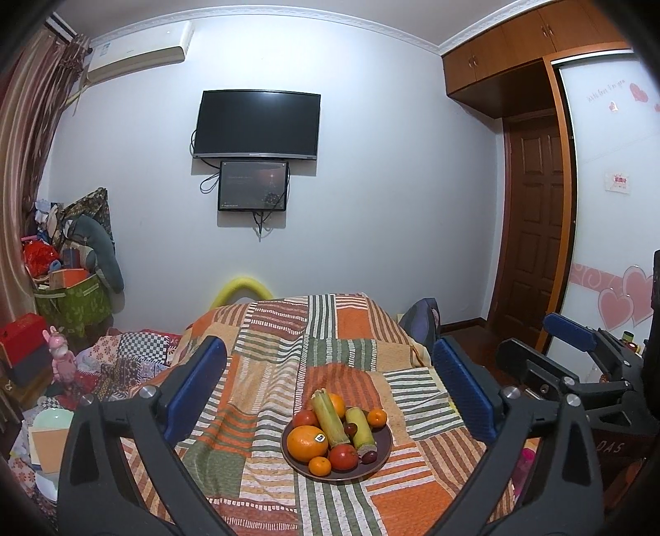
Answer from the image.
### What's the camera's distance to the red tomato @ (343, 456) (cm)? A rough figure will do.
In camera coordinates, the red tomato @ (343, 456) has a depth of 30 cm.

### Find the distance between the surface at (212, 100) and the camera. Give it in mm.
The camera sees the surface at (212, 100) at a depth of 1111 mm.

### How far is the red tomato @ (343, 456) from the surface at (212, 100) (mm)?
From the red tomato @ (343, 456) to the surface at (212, 100) it is 1638 mm.

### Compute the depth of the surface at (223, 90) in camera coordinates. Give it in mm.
Relative to the camera, the surface at (223, 90) sits at a depth of 1113 mm.

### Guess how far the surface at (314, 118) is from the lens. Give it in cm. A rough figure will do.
Looking through the camera, the surface at (314, 118) is about 131 cm away.

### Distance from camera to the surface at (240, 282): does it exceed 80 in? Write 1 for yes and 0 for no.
0

